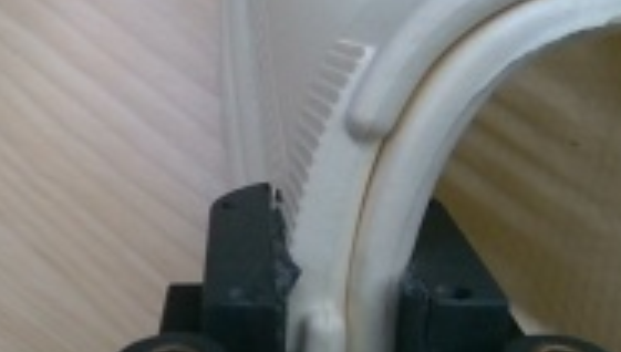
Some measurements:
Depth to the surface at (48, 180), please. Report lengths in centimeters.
approximately 23.3 centimeters
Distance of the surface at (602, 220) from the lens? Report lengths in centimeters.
approximately 18.2 centimeters
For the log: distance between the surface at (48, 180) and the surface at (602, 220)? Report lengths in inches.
approximately 6.5 inches
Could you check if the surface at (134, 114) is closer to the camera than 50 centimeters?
yep
